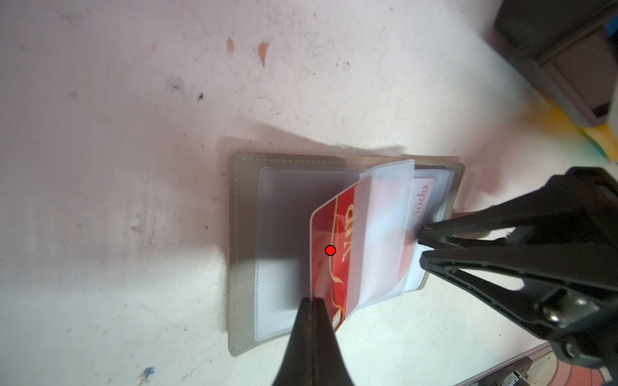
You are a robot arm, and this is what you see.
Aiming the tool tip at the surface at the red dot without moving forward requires 1.1 cm to the right and 1.4 cm up.
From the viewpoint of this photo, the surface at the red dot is 10.8 cm away.
